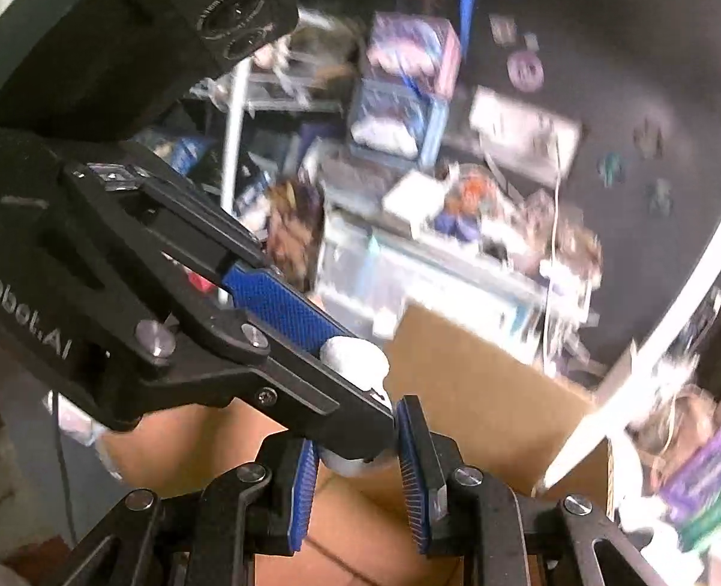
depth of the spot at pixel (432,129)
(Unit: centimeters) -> From the viewpoint of this photo, the spot at pixel (432,129) is 39.7 cm away.
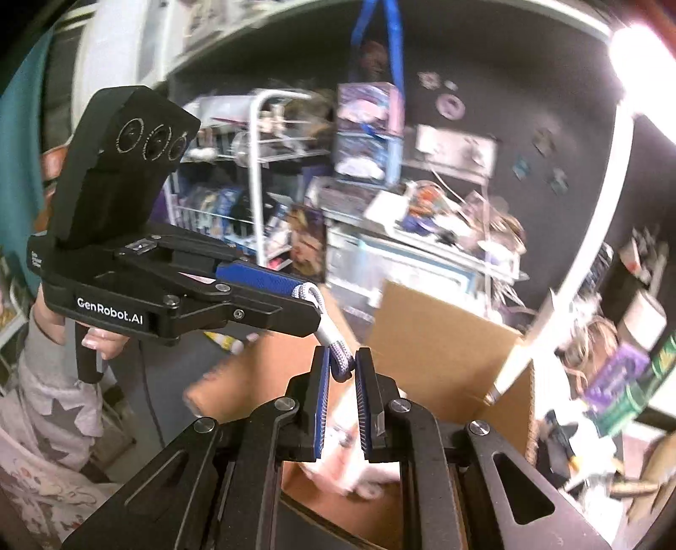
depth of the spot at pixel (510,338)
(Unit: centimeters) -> From the viewpoint of this photo, the spot at pixel (510,338) is 17.8 cm away.
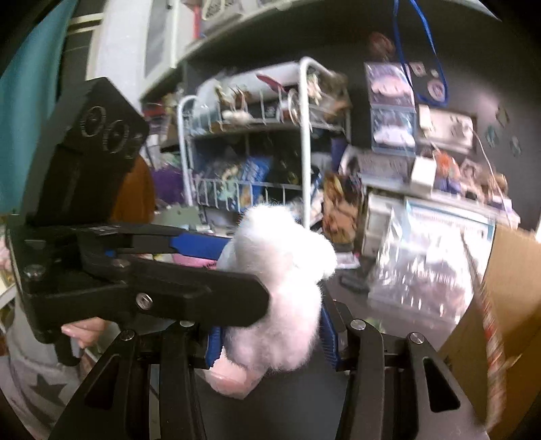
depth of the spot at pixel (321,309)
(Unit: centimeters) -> From the viewpoint of this photo, the spot at pixel (321,309) is 9.5 cm away.
